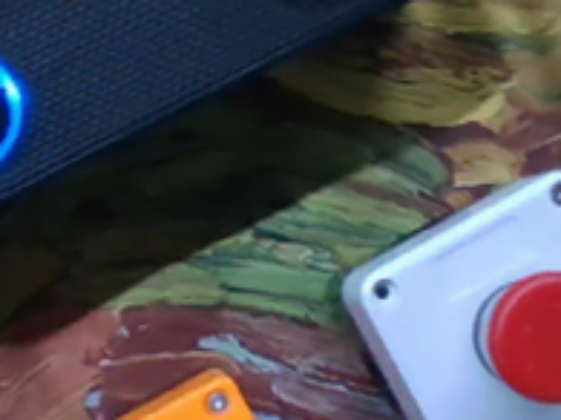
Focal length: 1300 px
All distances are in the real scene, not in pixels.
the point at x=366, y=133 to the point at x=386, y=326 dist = 3.6 inches
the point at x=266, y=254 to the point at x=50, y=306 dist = 2.9 inches
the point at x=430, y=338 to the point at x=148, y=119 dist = 4.0 inches
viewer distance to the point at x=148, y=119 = 14.7 inches
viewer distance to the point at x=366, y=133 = 17.2 inches
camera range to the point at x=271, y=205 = 16.9 inches
